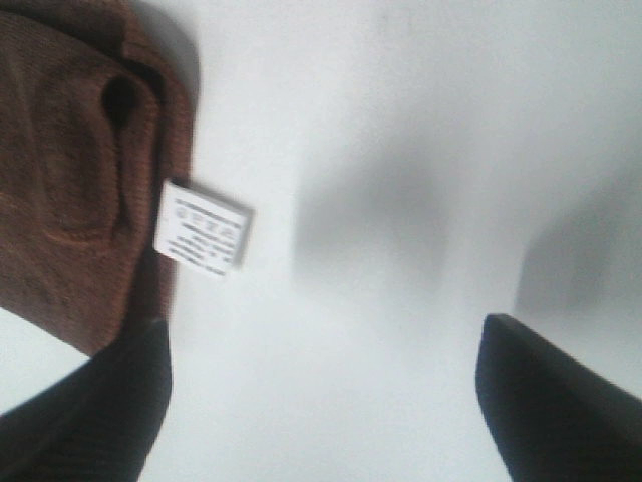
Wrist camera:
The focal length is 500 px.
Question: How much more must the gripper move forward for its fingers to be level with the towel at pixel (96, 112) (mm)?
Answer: 64

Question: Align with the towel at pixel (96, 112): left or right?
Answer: left

